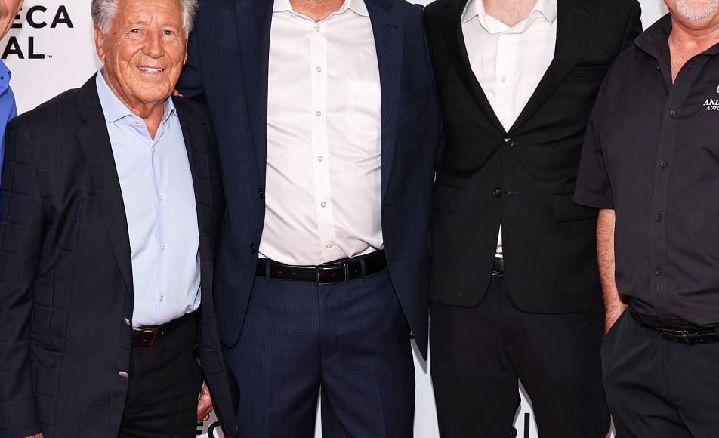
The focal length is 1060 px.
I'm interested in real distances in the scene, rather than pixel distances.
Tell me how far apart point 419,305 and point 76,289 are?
899 millimetres

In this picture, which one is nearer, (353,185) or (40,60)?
(353,185)

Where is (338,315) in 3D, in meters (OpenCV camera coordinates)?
(-0.05, 0.25, 2.77)

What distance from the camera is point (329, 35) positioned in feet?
9.31

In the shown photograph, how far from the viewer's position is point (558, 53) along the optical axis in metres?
2.71

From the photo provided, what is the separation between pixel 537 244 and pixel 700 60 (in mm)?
614

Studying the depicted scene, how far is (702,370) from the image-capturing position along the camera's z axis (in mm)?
2329

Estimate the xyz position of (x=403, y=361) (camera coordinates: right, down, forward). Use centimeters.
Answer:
(12, 39, 289)

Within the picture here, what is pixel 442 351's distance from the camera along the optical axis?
2.83 metres

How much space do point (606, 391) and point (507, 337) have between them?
31 cm

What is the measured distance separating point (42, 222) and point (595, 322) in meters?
1.39

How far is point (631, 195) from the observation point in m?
2.45

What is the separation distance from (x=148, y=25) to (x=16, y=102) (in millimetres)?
1189

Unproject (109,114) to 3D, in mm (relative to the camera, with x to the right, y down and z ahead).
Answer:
(-578, -243, 2513)

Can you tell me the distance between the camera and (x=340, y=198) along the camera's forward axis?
9.08ft

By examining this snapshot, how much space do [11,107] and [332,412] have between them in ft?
3.72

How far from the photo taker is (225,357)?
282cm

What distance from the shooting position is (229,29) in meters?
2.82

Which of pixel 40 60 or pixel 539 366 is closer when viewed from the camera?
pixel 539 366

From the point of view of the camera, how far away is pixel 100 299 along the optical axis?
2.44 metres

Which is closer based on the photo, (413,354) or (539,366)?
(539,366)
